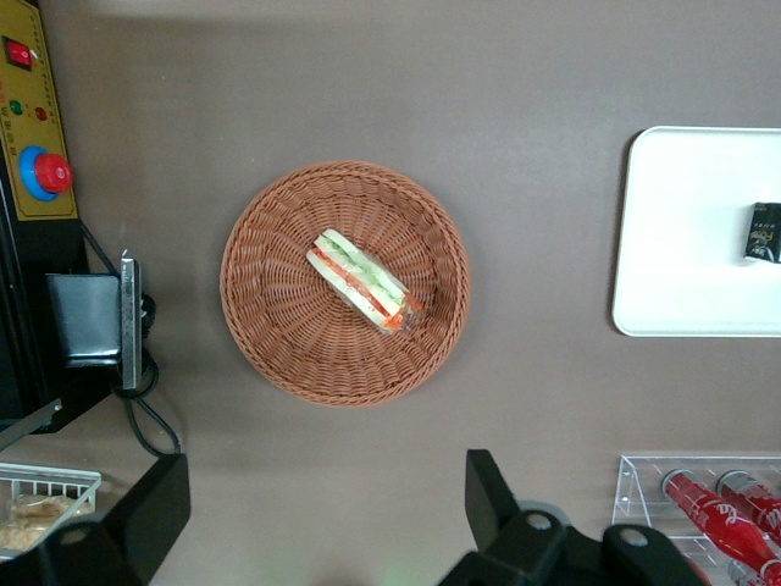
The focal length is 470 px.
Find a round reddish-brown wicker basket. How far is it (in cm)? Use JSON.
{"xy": [282, 336], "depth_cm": 60.7}
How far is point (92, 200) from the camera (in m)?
0.58
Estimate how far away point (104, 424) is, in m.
0.65
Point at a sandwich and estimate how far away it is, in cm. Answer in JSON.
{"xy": [364, 281], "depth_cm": 51.2}
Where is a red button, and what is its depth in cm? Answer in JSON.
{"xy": [37, 171], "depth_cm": 50.4}
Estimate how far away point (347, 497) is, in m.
0.67
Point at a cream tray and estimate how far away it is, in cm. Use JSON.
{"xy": [683, 244], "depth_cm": 61.1}
